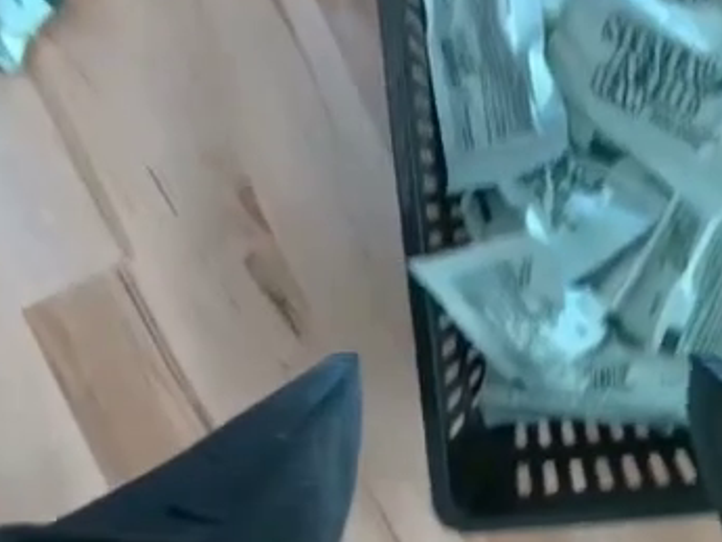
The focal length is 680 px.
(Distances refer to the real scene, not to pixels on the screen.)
- dist the spot at pixel (68, 494) to the spot at pixel (446, 461): 5.8 in.
- the spot at pixel (68, 494) depth estimate: 9.7 in.
- closest between the spot at pixel (446, 461) and the spot at pixel (49, 317): The spot at pixel (446, 461).
- measured depth of the spot at pixel (38, 247): 9.5 in.
